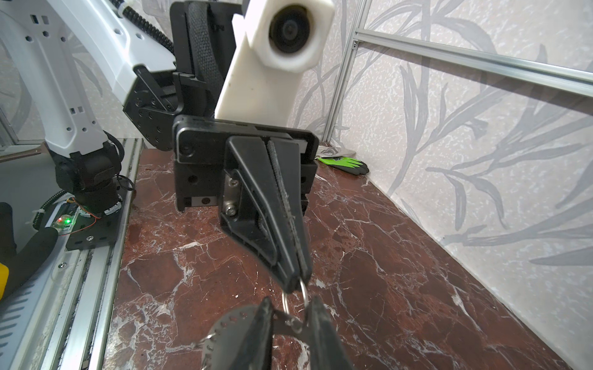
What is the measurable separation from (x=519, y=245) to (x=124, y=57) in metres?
0.733

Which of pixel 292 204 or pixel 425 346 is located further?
pixel 425 346

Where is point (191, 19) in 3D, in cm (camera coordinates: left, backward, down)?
(7.3, -15.6, -11.8)

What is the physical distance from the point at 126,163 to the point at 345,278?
637 millimetres

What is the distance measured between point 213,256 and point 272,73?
375 millimetres

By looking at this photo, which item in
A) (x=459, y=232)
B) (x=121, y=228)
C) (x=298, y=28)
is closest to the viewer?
(x=298, y=28)

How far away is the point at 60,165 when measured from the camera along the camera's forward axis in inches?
13.40

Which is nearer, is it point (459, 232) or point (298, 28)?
point (298, 28)

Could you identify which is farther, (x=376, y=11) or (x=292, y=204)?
(x=376, y=11)

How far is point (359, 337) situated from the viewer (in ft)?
1.139

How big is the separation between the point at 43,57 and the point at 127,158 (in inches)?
14.81

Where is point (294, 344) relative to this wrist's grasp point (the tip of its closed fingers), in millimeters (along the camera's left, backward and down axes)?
(-10, -229, 179)

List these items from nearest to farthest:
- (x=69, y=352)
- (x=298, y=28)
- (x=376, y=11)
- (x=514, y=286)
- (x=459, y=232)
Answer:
1. (x=298, y=28)
2. (x=69, y=352)
3. (x=514, y=286)
4. (x=459, y=232)
5. (x=376, y=11)

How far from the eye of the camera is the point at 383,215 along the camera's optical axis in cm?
60.8

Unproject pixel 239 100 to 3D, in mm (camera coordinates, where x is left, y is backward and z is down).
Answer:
(31, -130, -50)

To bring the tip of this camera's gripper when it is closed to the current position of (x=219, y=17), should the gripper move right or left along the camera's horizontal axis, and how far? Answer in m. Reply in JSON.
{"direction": "left", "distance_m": 0.050}

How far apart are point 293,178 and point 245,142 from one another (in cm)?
3.4

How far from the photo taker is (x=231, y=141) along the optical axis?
117 millimetres

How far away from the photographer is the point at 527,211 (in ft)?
1.419

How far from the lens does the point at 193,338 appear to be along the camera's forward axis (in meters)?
0.307

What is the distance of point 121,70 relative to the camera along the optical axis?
0.196 m

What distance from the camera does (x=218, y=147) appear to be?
0.123m

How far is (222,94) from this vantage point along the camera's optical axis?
12.6 cm

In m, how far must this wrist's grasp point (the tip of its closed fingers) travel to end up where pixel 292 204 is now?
0.043

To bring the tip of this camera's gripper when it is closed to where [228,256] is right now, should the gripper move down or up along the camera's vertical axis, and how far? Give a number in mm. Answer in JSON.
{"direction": "down", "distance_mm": 82}

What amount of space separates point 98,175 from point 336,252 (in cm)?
48.6

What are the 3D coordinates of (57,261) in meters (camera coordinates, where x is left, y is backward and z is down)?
(0.389, -0.350, 0.119)
